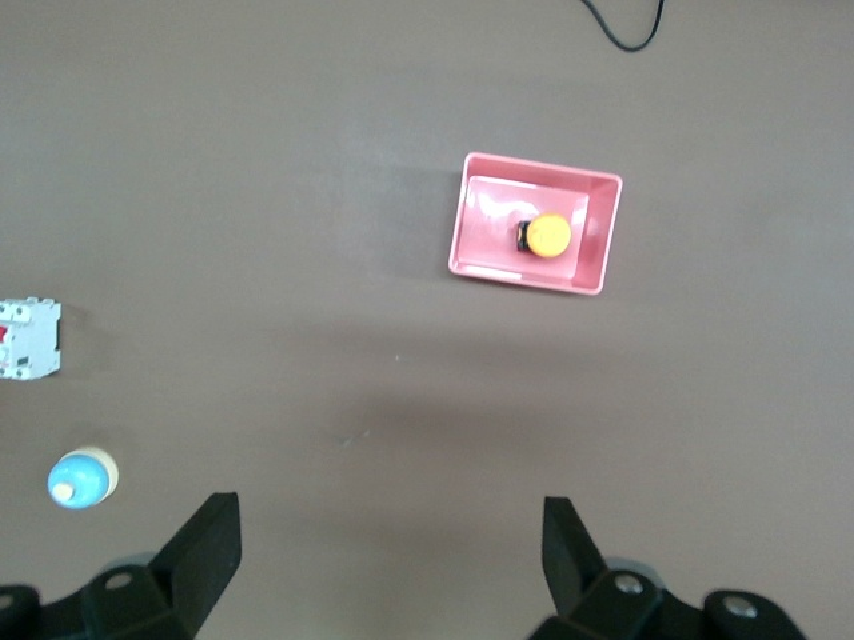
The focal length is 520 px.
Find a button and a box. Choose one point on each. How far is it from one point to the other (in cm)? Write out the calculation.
Button: pixel (546, 235), depth ≈ 45.2 cm
Box: pixel (478, 227), depth ≈ 54.0 cm
Gap across the image ≈ 5.6 cm
Depth gap = 54.0 − 45.2 = 8.8 cm
Straight-line distance = √(gap across the image² + depth gap²) = √(5.6² + 8.8²) = 10.4 cm
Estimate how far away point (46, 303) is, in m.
0.541
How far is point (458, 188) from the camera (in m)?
0.536
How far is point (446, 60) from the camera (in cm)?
51.9
